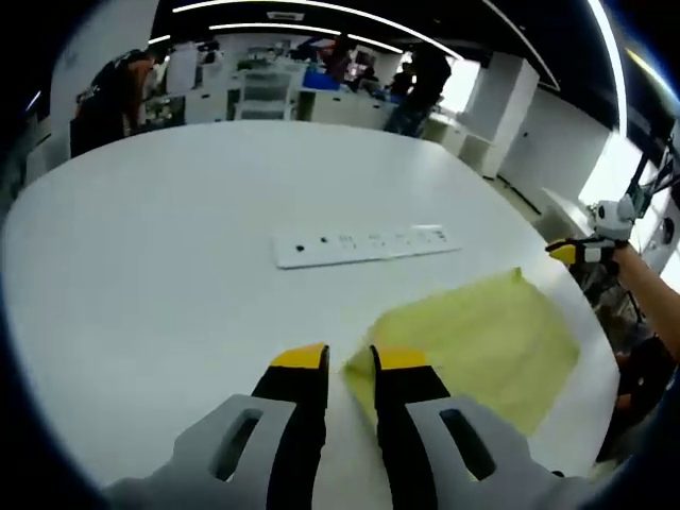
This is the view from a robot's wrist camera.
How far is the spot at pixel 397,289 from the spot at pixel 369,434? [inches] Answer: 6.2 inches
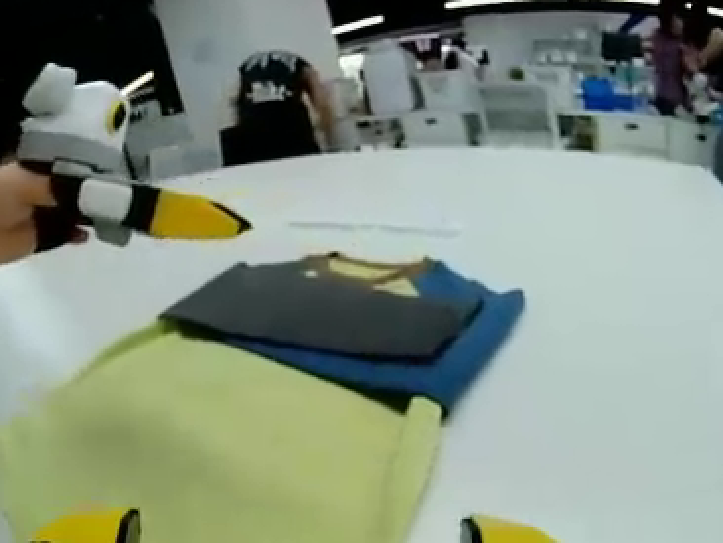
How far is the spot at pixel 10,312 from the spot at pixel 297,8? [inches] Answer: 135.3 inches
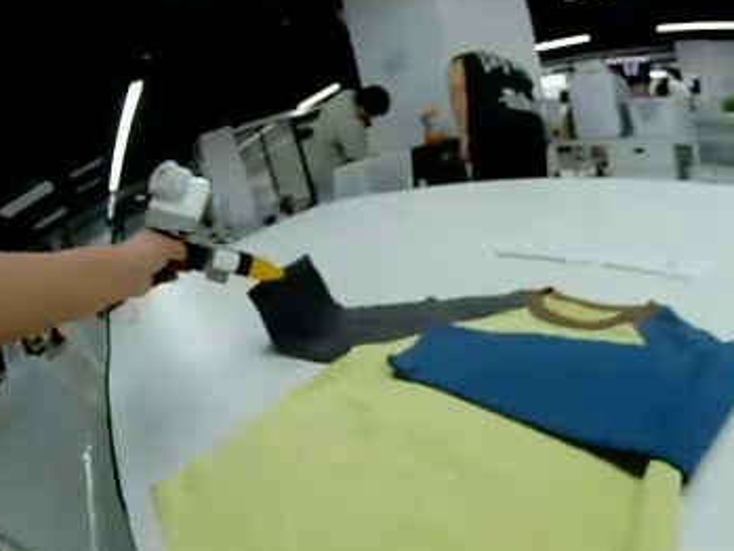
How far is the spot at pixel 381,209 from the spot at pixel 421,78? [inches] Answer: 90.3 inches
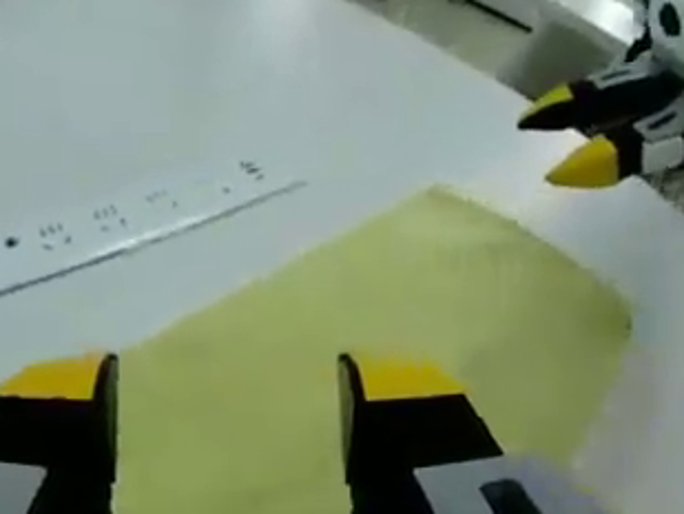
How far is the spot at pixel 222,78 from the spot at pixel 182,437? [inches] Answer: 15.0 inches
